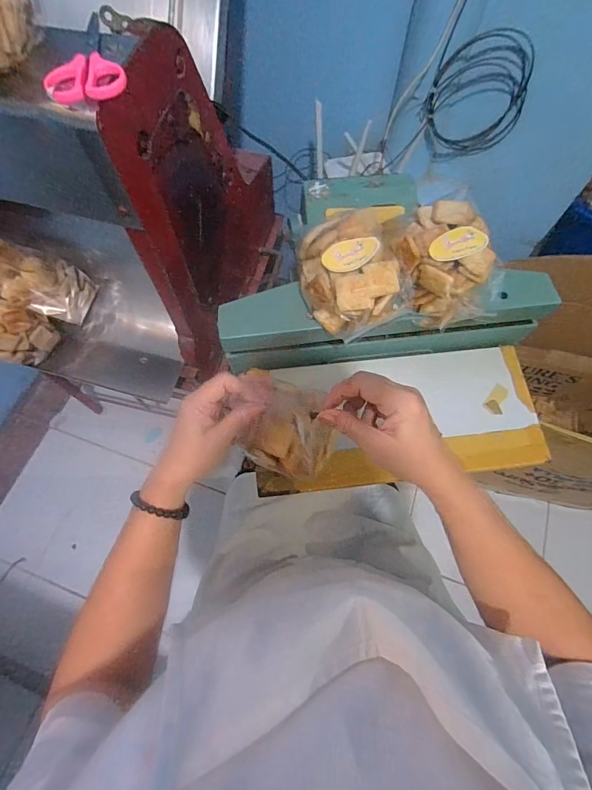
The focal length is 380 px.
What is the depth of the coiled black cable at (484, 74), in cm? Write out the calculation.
Opposite edges: (507, 27), (450, 158)
Actual span ≈ 27.6 cm
Span in pixels = √((507 - 450)² + (158 - 27)²) = 143 px
Depth = focal length · actual span / span in pixels = 380 · 27.6 / 143 = 73.3 cm
